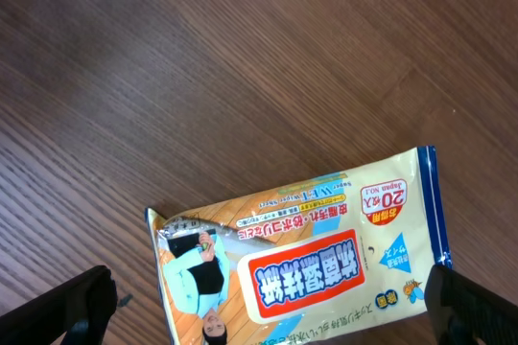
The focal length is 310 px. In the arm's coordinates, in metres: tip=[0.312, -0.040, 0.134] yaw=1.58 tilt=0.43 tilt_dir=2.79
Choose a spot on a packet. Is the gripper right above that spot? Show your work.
Packet: pixel (294, 263)
Where the gripper would land: (241, 213)
Offset right in the picture: about 0.037 m
Offset up in the picture: about -0.034 m
Picture right, in the arm's axes = (cos(yaw), sin(yaw)) = (cos(1.58), sin(1.58)) = (-0.009, 1.000)
Picture up, in the arm's axes = (-sin(yaw), cos(yaw)) = (-1.000, -0.009)
Move = offset right * picture right + offset up * picture up = 0.037 * (-0.009, 1.000) + (-0.034) * (-1.000, -0.009) = (0.034, 0.037) m
Target = tip + move = (0.312, -0.040) + (0.034, 0.037) = (0.346, -0.003) m
Distance to move = sqrt(0.034^2 + 0.037^2) = 0.050 m
Lined up (within 0.02 m)? 0.050 >= 0.02, so no
